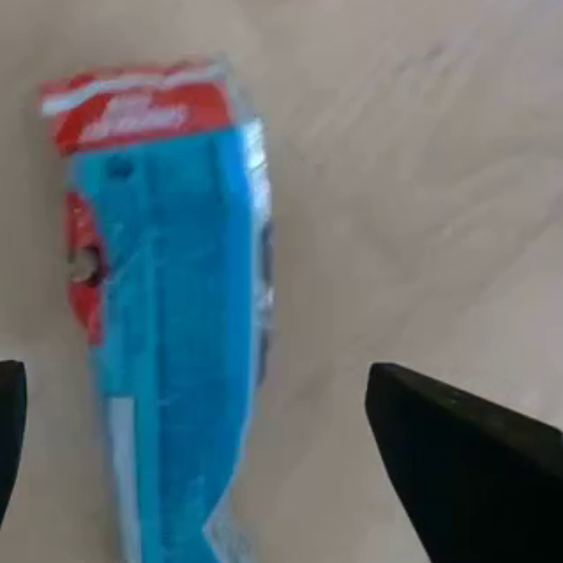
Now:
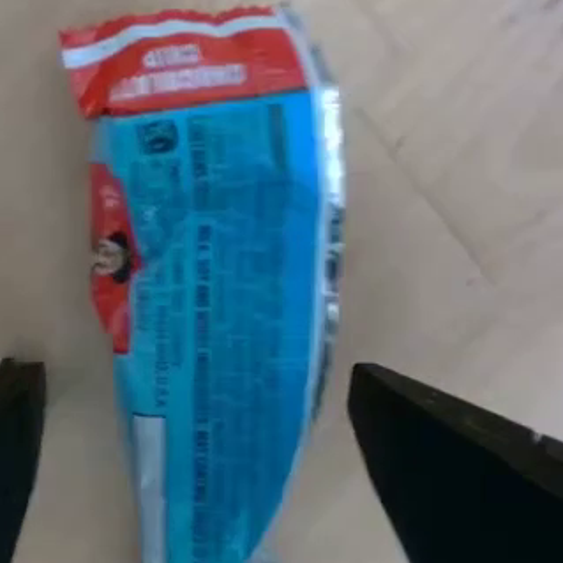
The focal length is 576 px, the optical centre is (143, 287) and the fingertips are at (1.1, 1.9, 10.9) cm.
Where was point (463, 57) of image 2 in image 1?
[366, 97]
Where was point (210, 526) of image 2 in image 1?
[174, 487]
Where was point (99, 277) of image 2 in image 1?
[75, 284]
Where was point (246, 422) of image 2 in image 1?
[200, 396]
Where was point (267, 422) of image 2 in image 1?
[218, 396]
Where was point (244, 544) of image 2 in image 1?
[204, 503]
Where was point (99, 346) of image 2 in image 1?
[76, 340]
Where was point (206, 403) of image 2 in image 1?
[166, 382]
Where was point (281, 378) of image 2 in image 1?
[227, 359]
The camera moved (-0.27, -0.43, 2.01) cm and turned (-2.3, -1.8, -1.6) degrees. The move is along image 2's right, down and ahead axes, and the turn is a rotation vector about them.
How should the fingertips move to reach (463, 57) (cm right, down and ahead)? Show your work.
Same point in image 1: (366, 97)
Lens distortion: small
Without the rotation = (366, 97) rotated by (2.3, 1.8, 1.6) degrees = (396, 75)
Shift in x = 396 - 463 = -67 px
Pixels from centre = 396 - 143 = 253 px
Depth = (focal length * move right - pixels from centre * move ahead) / shift = (576 * (-0.27) - 253 * 2.01) / (-67) = (-155.52 - 508.53) / (-67) = -664.05 / (-67) = 9.9 cm
Right of the camera = (x - centre x) * depth / focal length = (463 - 143) * 9.9 / 576 = 5.5 cm
Down from the camera = (y - centre y) * depth / focal length = (57 - 287) * 9.9 / 576 = -4.0 cm
From the fingertips = (right, down, depth) - fingertips = (5.5, -4.0, 9.9) - (1.1, 1.9, 10.9) = (4.4, -5.9, -1.0) cm
Between the fingers? no
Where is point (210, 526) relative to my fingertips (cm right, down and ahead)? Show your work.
Same point in image 1: (174, 487)
Lens distortion: small
Without the rotation = (174, 487) rotated by (2.3, 1.8, 1.6) degrees = (186, 463)
Shift in y = 463 - 526 = -63 px
Pixels from centre = 463 - 287 = 176 px
Depth = (focal length * move down - pixels from centre * move ahead) / shift = (576 * (-0.43) - 176 * 2.01) / (-63) = (-247.68 - 353.76) / (-63) = -601.44 / (-63) = 9.5 cm
Right of the camera = (x - centre x) * depth / focal length = (210 - 143) * 9.5 / 576 = 1.1 cm
Down from the camera = (y - centre y) * depth / focal length = (526 - 287) * 9.5 / 576 = 3.9 cm
From the fingertips = (right, down, depth) - fingertips = (1.1, 3.9, 9.5) - (1.1, 1.9, 10.9) = (0.0, 2.0, -1.4) cm
Between the fingers? maybe
